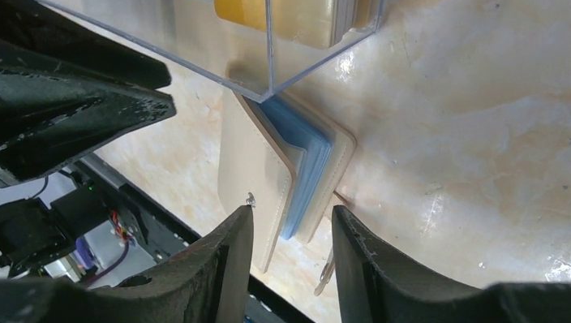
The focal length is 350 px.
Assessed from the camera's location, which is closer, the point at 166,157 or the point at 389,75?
the point at 389,75

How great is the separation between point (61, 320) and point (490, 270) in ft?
0.546

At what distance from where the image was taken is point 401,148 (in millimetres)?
151

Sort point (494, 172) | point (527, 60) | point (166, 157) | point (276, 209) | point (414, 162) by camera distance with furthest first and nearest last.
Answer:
point (166, 157), point (276, 209), point (414, 162), point (494, 172), point (527, 60)

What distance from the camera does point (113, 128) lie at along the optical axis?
0.598 feet

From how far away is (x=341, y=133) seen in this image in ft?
0.556

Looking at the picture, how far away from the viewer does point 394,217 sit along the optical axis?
0.175 m

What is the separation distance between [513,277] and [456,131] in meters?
0.071

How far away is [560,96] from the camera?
0.103 m

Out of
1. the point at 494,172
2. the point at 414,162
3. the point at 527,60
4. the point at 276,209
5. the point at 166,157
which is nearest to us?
the point at 527,60

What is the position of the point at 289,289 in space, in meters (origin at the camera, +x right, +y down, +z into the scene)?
(0.004, 0.108, 0.295)

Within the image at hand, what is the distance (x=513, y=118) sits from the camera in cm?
11.5

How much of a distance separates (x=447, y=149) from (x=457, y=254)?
5.5cm

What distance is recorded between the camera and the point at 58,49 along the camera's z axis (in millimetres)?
174

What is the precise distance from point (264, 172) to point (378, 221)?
0.065 metres

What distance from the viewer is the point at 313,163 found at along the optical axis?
0.183 meters

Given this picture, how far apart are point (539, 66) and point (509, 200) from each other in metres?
0.052

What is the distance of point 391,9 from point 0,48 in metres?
0.149

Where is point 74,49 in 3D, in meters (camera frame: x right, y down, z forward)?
(-0.104, -0.055, 0.177)

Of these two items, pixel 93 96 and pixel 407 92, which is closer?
pixel 407 92

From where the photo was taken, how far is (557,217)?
0.120m

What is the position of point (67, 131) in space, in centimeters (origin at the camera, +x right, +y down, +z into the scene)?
(-10.5, -1.4, 17.3)

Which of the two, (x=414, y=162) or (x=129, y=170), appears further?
(x=129, y=170)
